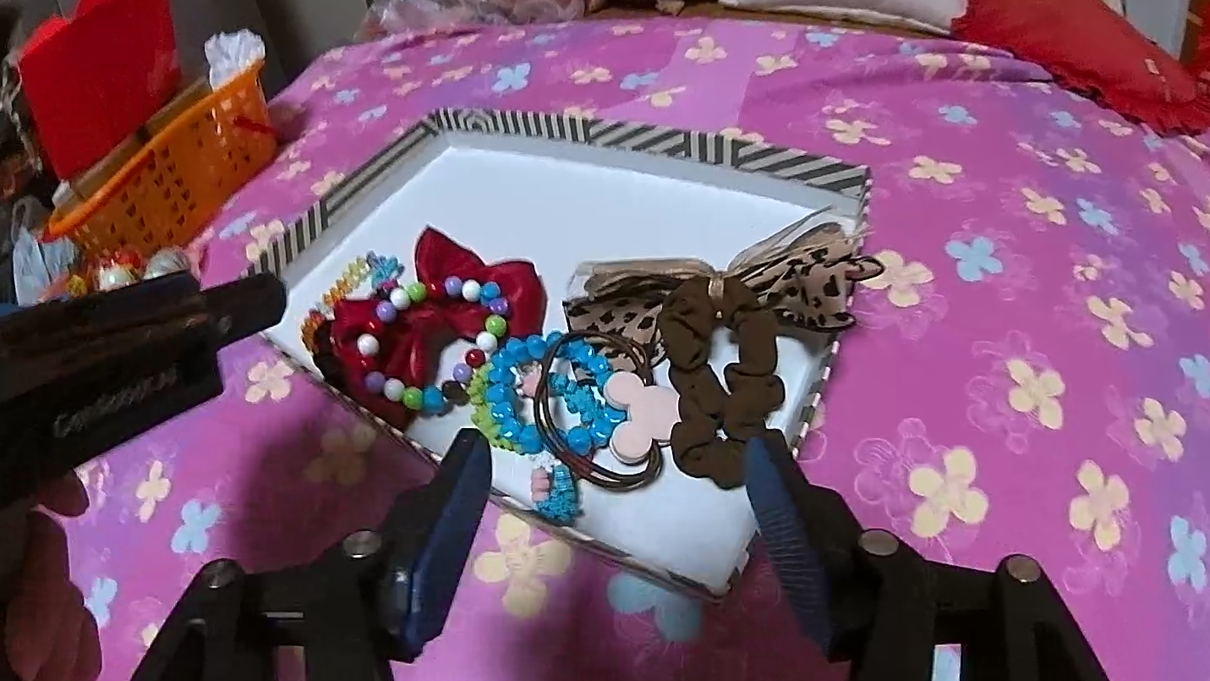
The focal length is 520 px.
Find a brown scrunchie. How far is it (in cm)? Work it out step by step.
Location: (687, 320)
Opposite edges: (673, 387), (777, 376)
Apparent size = √((777 - 673)² + (387 - 376)²) = 105 px
True size ≈ 4.1 cm
Distance from the camera = focal length × true size / apparent size = 520 × 4.1 / 105 = 20.3 cm
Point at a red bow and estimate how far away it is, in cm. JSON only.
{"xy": [415, 339], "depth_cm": 23.2}
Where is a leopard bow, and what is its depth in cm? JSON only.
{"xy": [800, 274], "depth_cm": 19.6}
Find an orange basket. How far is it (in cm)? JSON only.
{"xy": [175, 182], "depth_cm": 38.8}
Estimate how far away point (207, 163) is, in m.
0.424
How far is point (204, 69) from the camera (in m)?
0.421
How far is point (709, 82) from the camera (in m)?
0.427
